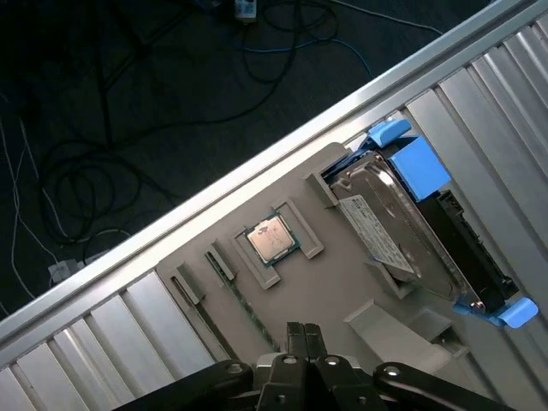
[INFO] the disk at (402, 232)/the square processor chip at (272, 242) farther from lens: the square processor chip
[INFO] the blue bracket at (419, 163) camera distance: 16 centimetres
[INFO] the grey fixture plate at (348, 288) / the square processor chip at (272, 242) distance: 8 centimetres
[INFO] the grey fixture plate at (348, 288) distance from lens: 31 centimetres
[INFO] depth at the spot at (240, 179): 32 centimetres
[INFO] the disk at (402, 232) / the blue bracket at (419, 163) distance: 5 centimetres
